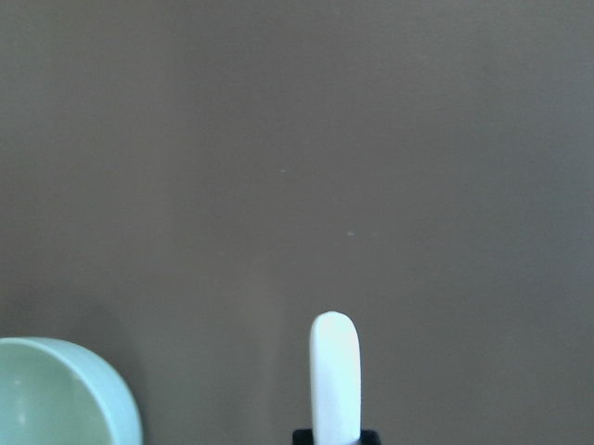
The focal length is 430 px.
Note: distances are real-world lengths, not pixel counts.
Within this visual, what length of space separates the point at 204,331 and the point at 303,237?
0.088 metres

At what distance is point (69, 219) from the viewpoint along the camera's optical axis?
298mm

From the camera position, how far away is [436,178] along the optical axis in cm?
24.4

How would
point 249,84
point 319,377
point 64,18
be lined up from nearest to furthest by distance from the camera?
1. point 319,377
2. point 249,84
3. point 64,18

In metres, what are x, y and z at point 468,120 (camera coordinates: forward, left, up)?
(0.241, -0.096, 0.056)

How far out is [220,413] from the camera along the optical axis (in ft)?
0.884

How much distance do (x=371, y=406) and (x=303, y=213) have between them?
119 millimetres

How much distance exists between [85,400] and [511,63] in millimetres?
332

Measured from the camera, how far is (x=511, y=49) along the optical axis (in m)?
0.237

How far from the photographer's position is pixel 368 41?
255 millimetres

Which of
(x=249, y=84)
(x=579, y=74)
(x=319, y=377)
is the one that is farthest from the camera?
(x=249, y=84)

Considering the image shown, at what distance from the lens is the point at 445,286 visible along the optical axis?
0.241m

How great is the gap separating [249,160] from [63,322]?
173 mm

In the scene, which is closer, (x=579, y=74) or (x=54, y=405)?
(x=579, y=74)

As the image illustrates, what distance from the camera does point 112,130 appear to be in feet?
0.958

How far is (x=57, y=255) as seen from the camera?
0.299 meters

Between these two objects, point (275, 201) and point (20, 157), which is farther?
point (20, 157)

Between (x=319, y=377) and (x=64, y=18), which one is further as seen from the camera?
(x=64, y=18)

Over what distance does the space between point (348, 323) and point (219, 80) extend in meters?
0.191

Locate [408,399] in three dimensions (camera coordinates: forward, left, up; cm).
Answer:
(24.4, -6.3, -10.1)

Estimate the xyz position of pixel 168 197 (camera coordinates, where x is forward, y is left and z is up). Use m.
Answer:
(0.281, 0.085, 0.016)

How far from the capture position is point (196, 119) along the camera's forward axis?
279 millimetres

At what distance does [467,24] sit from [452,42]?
0.041ft
